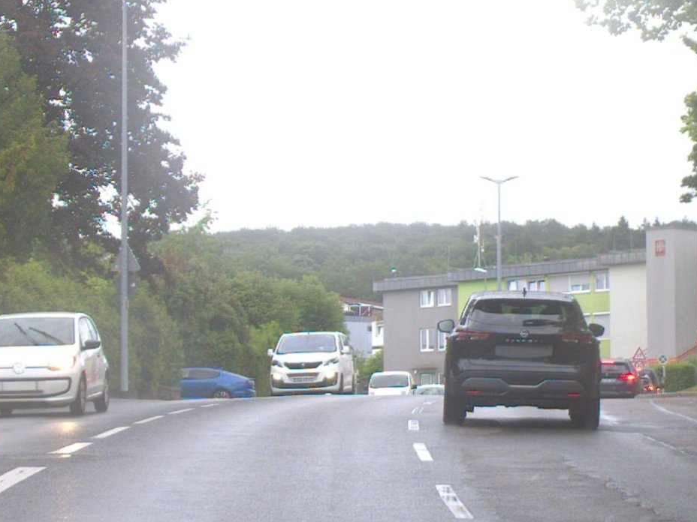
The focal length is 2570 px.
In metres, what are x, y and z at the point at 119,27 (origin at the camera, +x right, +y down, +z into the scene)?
(-6.74, -6.84, 75.56)

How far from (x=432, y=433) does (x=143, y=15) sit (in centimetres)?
4713

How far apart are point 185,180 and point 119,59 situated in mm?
4043

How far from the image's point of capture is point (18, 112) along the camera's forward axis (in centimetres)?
4779

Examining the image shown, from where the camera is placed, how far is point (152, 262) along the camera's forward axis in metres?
74.0

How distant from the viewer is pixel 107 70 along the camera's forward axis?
6806 cm

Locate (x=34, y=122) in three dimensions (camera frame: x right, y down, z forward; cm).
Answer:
(-581, -256, 4761)

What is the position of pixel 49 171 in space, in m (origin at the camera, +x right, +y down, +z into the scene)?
(-5.64, -1.68, 48.50)

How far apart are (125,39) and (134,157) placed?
7.14m

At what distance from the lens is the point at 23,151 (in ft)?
150

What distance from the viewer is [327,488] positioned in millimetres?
17837

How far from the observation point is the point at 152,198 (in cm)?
7015

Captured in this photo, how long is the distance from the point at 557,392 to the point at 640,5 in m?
7.55

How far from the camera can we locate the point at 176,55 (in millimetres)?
73393

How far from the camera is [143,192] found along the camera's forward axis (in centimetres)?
7020

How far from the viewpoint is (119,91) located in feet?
226
